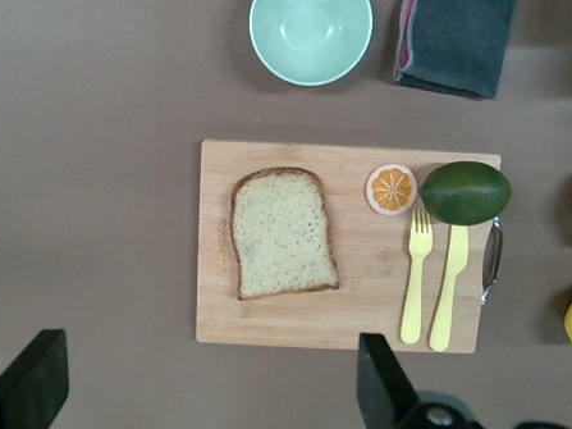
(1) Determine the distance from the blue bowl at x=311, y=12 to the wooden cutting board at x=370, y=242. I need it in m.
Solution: My estimate is 0.261 m.
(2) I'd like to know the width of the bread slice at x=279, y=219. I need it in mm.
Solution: About 110 mm, judging by the image.
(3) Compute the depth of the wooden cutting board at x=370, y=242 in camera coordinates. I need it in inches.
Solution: About 22.0 in from the camera.
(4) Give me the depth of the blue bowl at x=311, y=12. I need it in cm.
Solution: Somewhere near 51.9 cm.
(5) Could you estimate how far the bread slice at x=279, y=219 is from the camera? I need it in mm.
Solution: Close to 553 mm.
